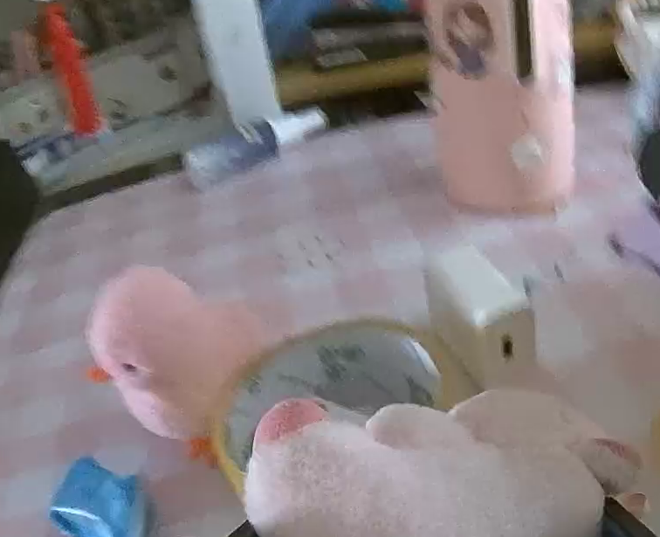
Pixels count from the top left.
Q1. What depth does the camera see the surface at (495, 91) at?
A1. Somewhere near 13.4 in.

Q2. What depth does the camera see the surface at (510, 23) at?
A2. Somewhere near 12.4 in.

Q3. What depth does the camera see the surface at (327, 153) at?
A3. Somewhere near 19.9 in.

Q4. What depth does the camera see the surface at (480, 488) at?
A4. Somewhere near 4.4 in.

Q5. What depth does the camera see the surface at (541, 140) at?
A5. Somewhere near 14.1 in.

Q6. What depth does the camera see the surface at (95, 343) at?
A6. Somewhere near 9.5 in.

